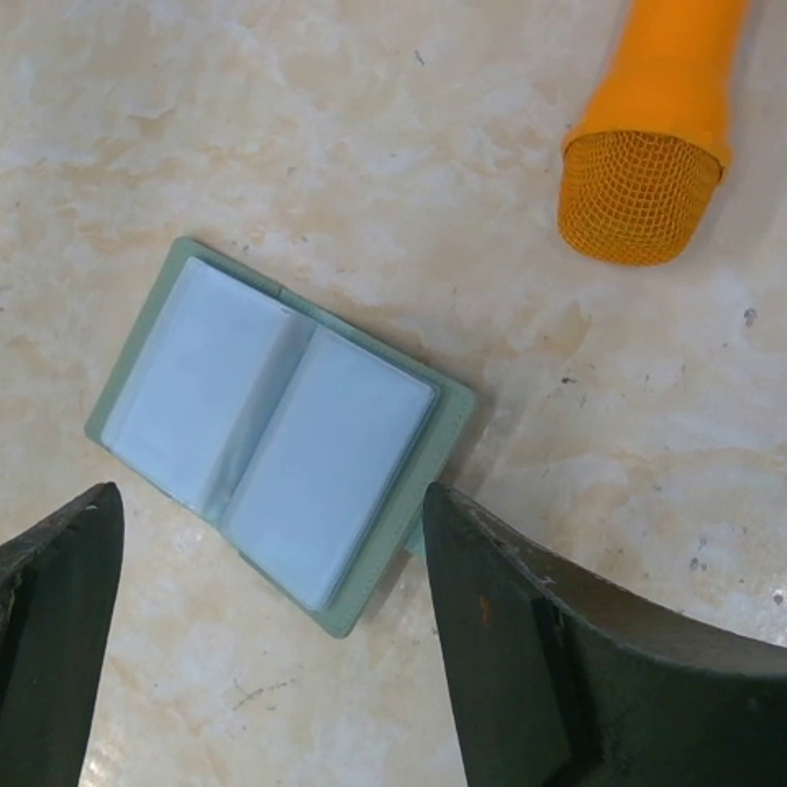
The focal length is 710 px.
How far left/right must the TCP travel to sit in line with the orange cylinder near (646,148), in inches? Right by 4.3 in.
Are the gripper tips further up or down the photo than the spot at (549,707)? Up.
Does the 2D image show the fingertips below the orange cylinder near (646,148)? Yes.
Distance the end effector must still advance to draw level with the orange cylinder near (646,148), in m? 0.109 m.
